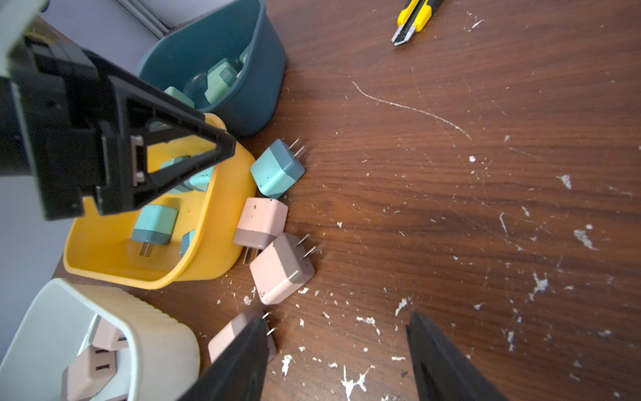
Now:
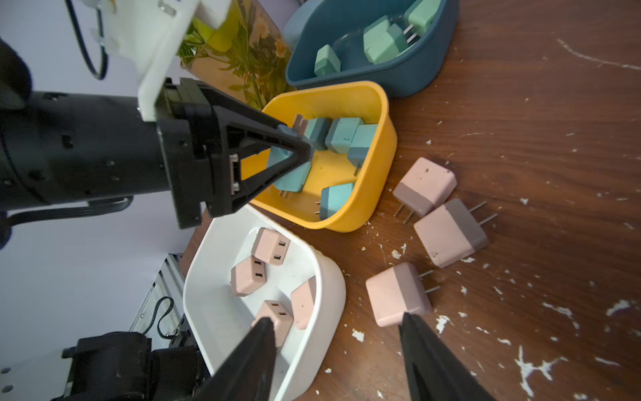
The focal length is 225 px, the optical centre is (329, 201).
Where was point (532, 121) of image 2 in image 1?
[341, 152]
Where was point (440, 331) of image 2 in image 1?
[285, 373]
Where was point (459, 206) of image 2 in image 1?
[283, 242]
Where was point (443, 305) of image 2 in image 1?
[287, 344]
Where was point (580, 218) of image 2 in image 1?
[374, 233]
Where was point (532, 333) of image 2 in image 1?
[351, 350]
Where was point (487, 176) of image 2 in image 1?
[314, 205]
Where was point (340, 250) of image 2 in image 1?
[197, 309]
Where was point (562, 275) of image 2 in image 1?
[366, 287]
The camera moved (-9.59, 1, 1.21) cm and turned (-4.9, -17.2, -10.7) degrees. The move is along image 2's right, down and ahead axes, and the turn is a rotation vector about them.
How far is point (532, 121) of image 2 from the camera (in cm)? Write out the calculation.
Match in image 1: (341, 152)
Lens distortion: small
Corrected for the turn = (341, 152) rotated by (4.9, 17.2, 10.7) degrees = (425, 137)
Parallax in x = 425 − 532 = -107 px
Pixels from centre = 425 − 329 = 96 px
Depth = (focal length × move right − pixels from centre × move ahead) / parallax = (225 × (-9.59) − 96 × 1.21) / (-107) = (-2157.75 − 116.16) / (-107) = -2273.91 / (-107) = 21.3 cm
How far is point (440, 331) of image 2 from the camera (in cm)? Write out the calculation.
Match in image 1: (285, 373)
Lens distortion: small, but non-square pixels can throw off triangulation
Depth ≈ 19.5 cm
